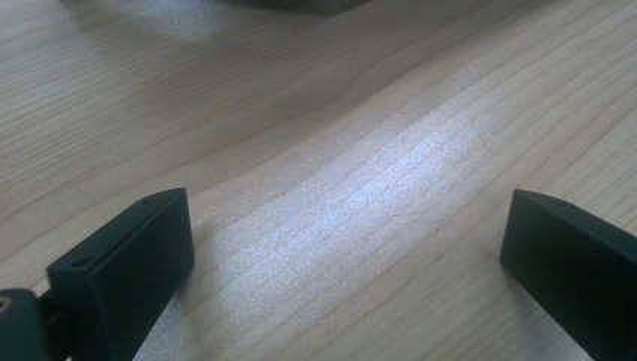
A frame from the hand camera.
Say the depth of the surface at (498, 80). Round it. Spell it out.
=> Seventeen centimetres
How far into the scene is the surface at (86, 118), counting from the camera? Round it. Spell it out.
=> Sixteen centimetres
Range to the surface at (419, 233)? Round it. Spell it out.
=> Thirteen centimetres
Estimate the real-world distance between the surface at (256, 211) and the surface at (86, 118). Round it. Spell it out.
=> Ten centimetres
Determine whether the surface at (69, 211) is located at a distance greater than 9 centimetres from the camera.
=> Yes
